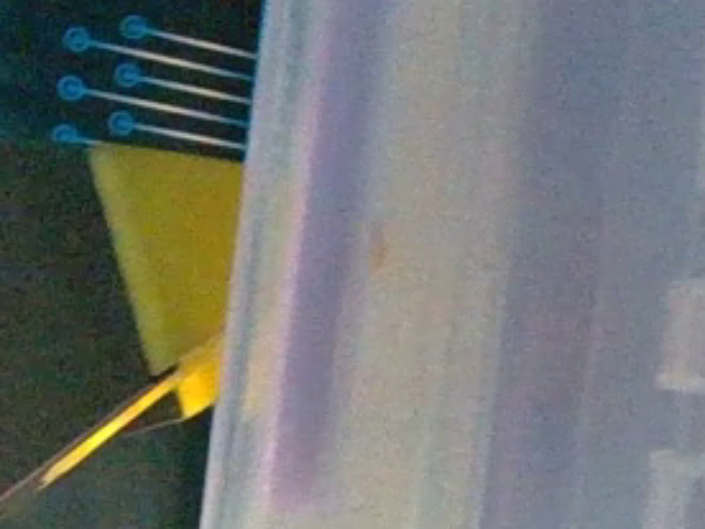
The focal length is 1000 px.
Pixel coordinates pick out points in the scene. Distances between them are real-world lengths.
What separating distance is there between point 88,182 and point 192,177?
1.5 cm

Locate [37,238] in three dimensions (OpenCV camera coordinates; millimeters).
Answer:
(-45, -3, 148)

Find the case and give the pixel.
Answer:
[703,221]

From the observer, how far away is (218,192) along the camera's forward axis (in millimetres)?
155

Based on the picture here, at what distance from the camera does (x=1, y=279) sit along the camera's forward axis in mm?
147

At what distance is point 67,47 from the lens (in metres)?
0.77

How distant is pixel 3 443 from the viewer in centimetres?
14.6

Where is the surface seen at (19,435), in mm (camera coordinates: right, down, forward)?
(-48, 25, 146)

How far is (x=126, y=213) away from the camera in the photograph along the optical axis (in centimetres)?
14.9

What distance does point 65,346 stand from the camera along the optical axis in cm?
14.8

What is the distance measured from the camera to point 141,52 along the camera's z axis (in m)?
0.79

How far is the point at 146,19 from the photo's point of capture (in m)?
0.79
